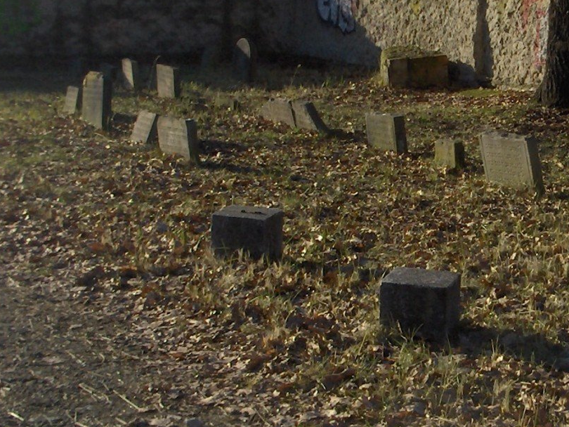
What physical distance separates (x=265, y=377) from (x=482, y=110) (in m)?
8.46

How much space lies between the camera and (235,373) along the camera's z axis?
5.74 m

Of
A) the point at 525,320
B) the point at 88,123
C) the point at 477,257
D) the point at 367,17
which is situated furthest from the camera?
the point at 367,17

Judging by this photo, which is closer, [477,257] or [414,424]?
[414,424]

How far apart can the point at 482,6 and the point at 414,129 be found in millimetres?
4145

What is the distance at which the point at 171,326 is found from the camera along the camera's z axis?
648 centimetres

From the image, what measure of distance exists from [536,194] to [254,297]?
2984 mm

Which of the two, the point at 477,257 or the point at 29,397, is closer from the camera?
the point at 29,397

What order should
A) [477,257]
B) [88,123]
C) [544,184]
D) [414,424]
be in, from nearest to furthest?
[414,424] → [477,257] → [544,184] → [88,123]

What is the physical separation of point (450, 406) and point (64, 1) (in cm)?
1700

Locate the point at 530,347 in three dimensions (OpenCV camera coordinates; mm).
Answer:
(1244, 682, 5640)

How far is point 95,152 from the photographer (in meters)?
11.5

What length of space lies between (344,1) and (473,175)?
11423mm

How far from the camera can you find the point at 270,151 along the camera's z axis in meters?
11.3

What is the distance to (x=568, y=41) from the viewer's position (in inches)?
494

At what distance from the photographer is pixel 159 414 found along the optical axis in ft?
17.2

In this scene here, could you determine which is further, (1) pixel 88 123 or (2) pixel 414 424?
(1) pixel 88 123

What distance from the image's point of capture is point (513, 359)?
552cm

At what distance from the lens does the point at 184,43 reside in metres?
21.4

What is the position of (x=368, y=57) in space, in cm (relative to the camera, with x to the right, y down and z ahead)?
(148, -276, 1976)

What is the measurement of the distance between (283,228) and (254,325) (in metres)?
1.69

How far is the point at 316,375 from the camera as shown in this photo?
555 centimetres

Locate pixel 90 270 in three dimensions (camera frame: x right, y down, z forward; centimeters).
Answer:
(-124, 37, 753)
